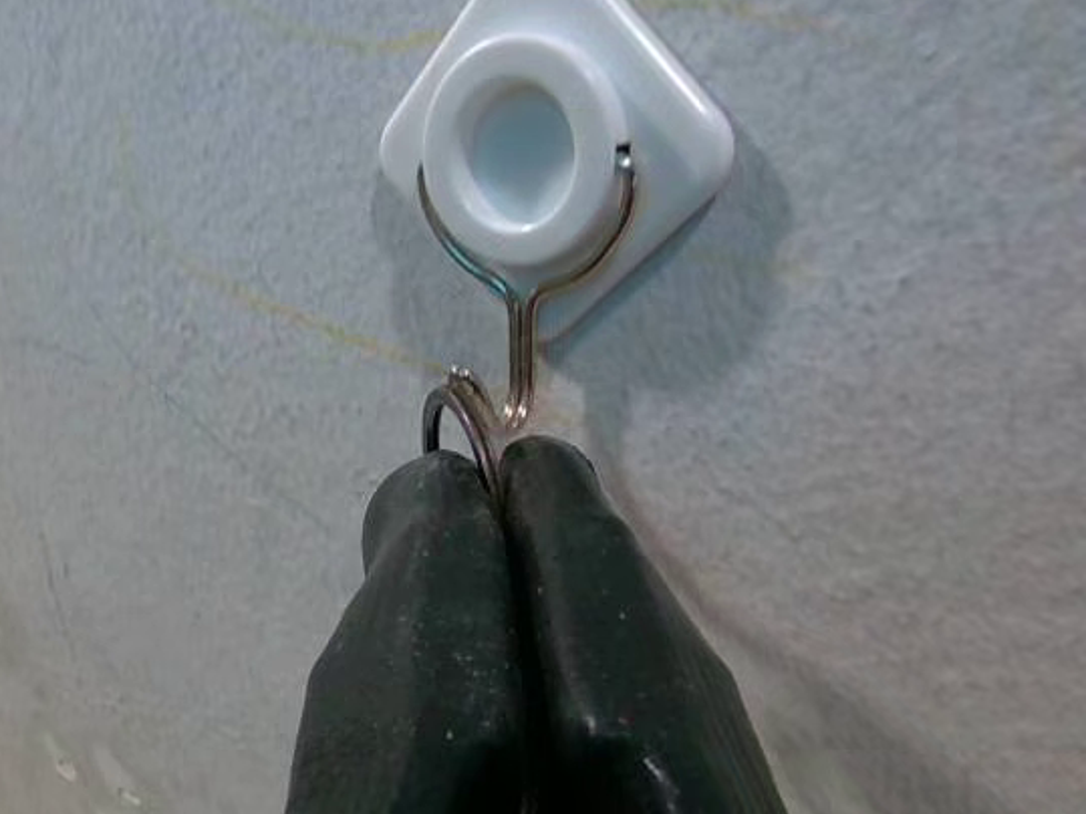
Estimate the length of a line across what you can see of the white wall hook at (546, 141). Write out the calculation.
True span: about 4.0 cm
Endpoints: (450, 30), (646, 255)
Span in the image = sqrt((646 - 450)^2 + (255 - 30)^2) = 298 px
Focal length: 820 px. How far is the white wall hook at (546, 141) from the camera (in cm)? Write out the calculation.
Distance = focal length * true span / span in the image = 820 * 4.0 / 298 = 11.0 cm
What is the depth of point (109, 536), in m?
0.209
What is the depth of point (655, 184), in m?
0.099
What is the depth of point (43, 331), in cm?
19.1
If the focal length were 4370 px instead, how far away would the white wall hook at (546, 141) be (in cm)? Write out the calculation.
Distance = focal length * true span / span in the image = 4370 * 4.0 / 298 = 58.7 cm
